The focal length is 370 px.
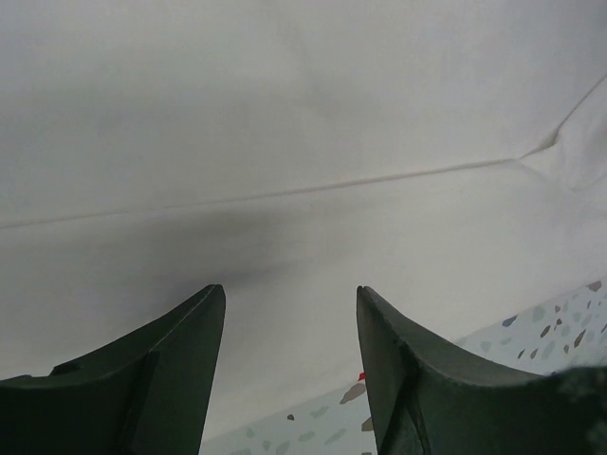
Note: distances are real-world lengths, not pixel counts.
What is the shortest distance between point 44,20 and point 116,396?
0.126 meters

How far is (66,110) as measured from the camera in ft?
0.428

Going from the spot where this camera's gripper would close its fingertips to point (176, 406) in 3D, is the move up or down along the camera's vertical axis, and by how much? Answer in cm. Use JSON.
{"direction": "down", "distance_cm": 2.0}

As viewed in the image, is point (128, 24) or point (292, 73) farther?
point (292, 73)

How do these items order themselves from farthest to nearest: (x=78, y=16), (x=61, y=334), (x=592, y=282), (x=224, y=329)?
1. (x=592, y=282)
2. (x=224, y=329)
3. (x=61, y=334)
4. (x=78, y=16)

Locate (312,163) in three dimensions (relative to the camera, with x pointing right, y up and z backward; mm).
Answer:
(1, 32, -179)

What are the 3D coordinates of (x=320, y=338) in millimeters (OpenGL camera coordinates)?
(6, -63, -214)

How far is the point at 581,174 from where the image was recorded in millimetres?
282

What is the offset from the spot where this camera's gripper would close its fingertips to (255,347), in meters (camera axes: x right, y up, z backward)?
(-0.021, -0.038, -0.048)

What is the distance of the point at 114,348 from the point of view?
0.274 feet

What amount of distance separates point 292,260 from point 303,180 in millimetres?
41

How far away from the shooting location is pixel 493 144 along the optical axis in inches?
9.05

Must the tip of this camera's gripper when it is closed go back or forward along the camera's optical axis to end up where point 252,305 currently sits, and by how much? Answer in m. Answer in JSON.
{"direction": "forward", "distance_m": 0.040}

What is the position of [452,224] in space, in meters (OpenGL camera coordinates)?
(0.091, 0.004, -0.234)

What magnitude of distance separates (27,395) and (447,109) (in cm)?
21.4

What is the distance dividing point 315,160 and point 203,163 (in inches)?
2.10

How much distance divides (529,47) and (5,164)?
10.62 inches

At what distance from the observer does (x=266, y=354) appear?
0.201 m

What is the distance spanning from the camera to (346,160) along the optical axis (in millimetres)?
187

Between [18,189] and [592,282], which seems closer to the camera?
[18,189]

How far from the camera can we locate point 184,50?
0.462ft

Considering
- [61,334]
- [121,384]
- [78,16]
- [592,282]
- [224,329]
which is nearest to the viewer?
[121,384]

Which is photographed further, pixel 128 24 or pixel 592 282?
pixel 592 282

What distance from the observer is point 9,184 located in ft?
0.425

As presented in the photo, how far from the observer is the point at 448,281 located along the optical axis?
0.249 m

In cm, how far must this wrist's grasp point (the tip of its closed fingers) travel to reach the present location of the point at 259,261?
3.9

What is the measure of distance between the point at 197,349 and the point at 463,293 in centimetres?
20.6
